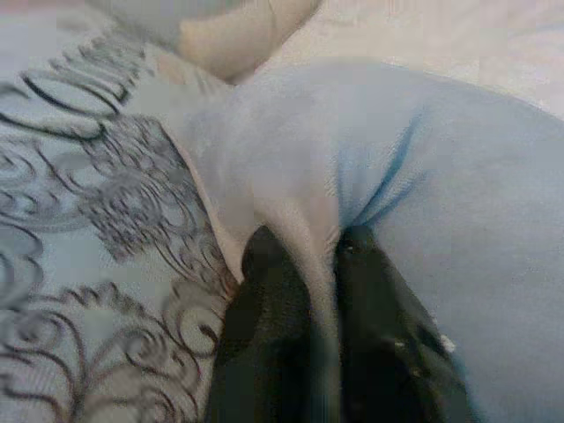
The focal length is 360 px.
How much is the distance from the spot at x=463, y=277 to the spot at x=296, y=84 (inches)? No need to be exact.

Approximately 4in

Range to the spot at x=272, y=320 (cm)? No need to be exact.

Approximately 6cm

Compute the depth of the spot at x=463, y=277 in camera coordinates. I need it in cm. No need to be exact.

Approximately 8cm

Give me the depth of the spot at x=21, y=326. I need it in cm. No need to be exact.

Approximately 10cm

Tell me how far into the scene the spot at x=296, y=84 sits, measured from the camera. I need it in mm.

Approximately 143mm

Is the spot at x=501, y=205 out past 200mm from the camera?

No

